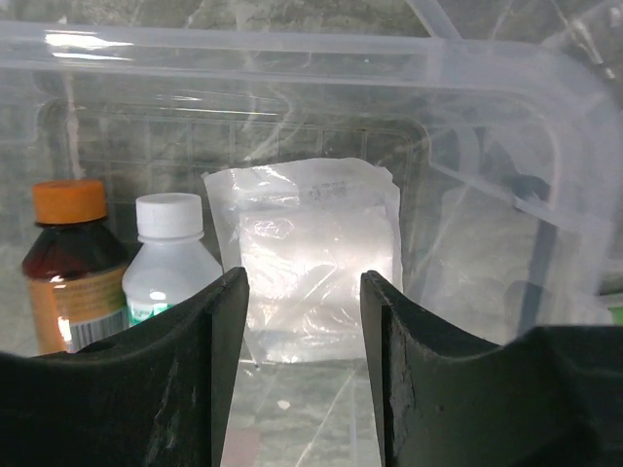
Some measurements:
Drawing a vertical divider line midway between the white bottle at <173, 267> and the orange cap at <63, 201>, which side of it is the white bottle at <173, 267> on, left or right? Right
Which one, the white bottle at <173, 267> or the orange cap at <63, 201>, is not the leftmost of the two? The white bottle
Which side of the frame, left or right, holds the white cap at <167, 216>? Left
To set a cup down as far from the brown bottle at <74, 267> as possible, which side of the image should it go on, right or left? Right
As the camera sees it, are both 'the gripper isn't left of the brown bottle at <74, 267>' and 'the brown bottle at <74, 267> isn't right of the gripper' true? Yes
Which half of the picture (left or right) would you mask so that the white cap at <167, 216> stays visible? Right
